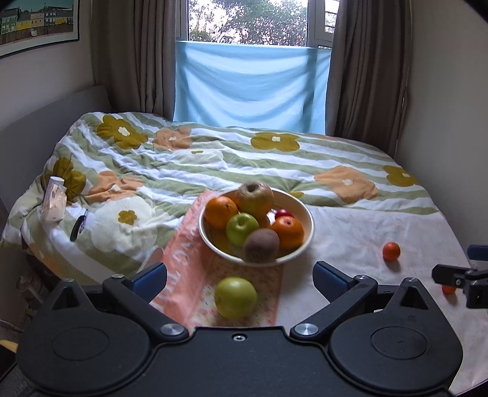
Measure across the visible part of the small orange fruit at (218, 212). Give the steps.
Actual size ≈ 5.6 cm
Opposite edges: (209, 224), (230, 199)
Size in pixels = √((230 - 209)² + (224 - 199)²) = 33 px
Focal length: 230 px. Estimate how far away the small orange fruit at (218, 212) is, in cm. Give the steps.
Depth = focal length · actual size / size in pixels = 230 · 5.6 / 33 = 39.0 cm
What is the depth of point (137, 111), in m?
1.420
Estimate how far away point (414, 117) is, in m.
1.035
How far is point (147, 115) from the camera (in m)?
1.396
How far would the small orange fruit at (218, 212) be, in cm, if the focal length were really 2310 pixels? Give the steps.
Depth = focal length · actual size / size in pixels = 2310 · 5.6 / 33 = 392.0 cm
